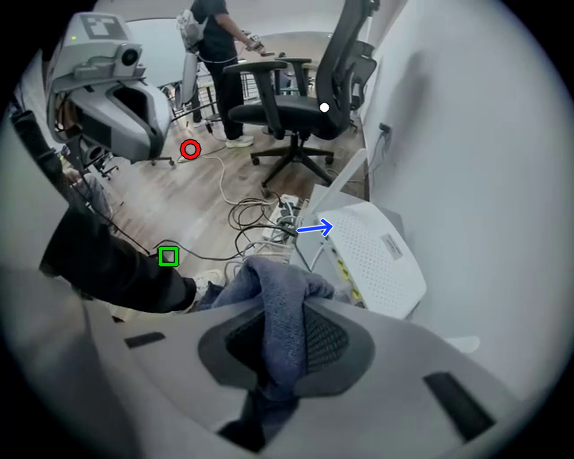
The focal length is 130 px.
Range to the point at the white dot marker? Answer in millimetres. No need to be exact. 414 mm
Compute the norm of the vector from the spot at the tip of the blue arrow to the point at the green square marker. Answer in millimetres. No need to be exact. 829 mm
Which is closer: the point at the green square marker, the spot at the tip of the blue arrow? the spot at the tip of the blue arrow
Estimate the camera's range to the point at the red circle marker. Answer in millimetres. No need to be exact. 1224 mm
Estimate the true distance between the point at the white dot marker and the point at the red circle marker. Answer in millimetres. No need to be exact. 1574 mm
